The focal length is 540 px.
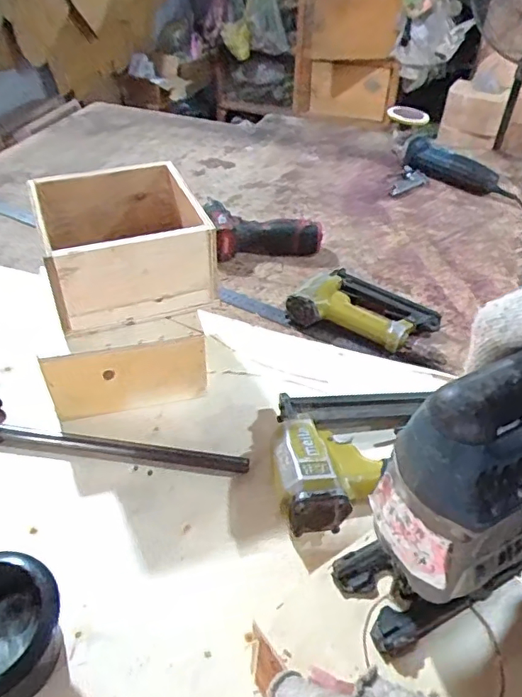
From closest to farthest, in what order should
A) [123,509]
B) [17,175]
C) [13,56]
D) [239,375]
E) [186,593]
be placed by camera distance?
[186,593], [123,509], [239,375], [17,175], [13,56]

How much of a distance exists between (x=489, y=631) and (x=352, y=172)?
95.1cm

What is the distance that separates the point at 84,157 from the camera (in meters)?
1.150

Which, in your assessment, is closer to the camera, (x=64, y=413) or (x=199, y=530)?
(x=199, y=530)

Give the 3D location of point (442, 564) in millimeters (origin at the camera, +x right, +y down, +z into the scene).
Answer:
(96, 114, 283)

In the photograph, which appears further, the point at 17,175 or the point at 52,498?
the point at 17,175

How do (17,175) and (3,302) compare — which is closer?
(3,302)

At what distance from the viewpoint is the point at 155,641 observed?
1.381ft

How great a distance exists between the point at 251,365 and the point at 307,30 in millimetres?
2189

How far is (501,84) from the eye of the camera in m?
2.227

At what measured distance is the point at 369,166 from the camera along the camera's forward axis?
1.144m

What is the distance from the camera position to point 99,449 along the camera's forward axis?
0.552 metres

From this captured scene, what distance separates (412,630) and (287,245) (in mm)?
643

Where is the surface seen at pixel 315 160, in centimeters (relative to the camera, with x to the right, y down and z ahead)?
(12.1, -41.3, 118.3)

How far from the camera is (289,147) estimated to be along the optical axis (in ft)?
3.989

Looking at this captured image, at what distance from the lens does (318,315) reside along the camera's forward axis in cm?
74.8

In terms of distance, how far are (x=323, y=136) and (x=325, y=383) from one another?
83.2 centimetres

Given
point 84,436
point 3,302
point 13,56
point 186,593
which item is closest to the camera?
point 186,593

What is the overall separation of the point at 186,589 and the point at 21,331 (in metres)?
0.404

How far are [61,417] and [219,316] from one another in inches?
10.19

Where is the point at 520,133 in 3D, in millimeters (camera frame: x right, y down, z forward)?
(1146, -946, 2375)

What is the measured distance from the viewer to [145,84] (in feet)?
8.338

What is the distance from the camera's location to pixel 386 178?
1099mm
